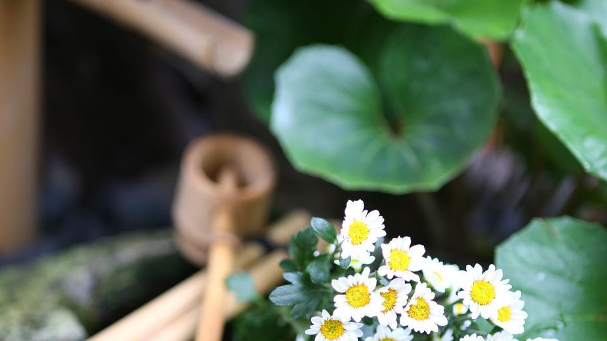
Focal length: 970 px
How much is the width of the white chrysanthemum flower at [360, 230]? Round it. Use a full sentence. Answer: The white chrysanthemum flower at [360, 230] is approximately 3cm in width.
